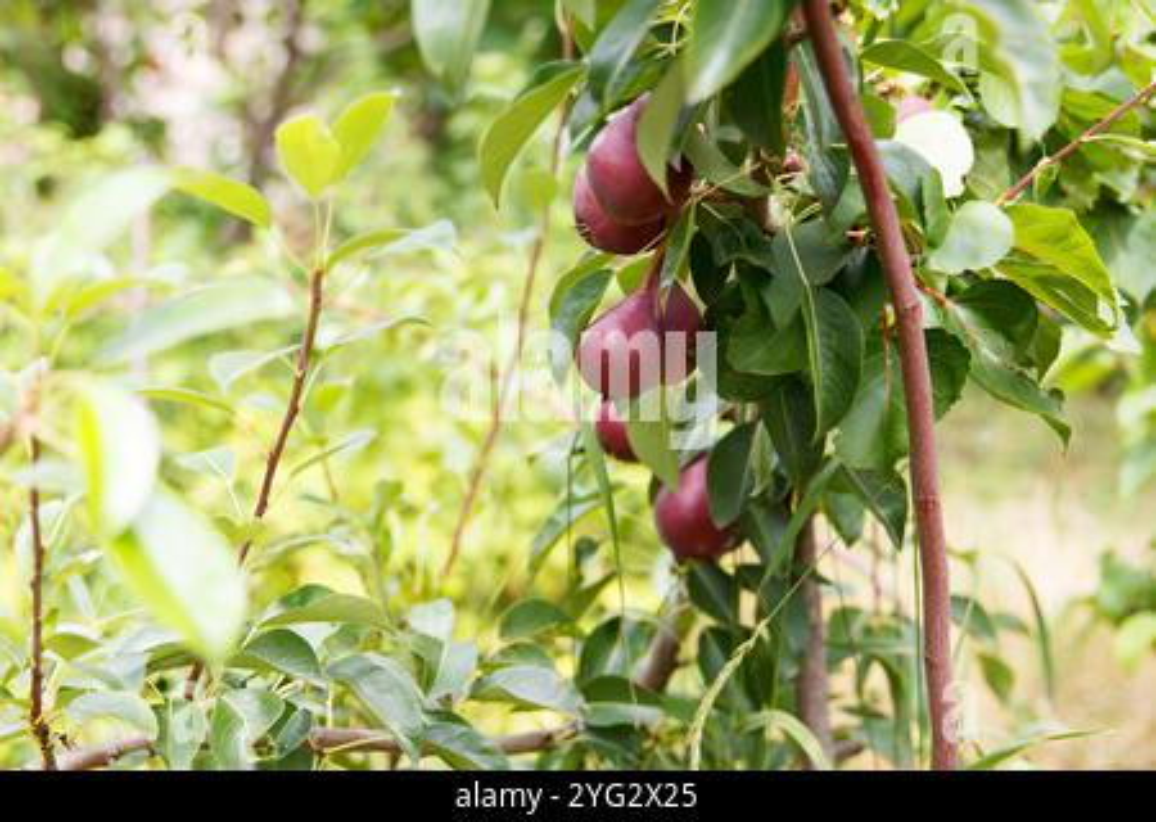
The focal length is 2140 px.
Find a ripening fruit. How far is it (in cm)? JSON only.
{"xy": [630, 173], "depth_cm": 119.1}
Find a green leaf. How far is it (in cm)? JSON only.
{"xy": [199, 317], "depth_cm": 101.3}
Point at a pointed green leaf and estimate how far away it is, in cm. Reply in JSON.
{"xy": [522, 124], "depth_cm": 117.0}
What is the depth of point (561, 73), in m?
1.158
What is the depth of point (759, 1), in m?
0.979
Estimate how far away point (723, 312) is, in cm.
129.7
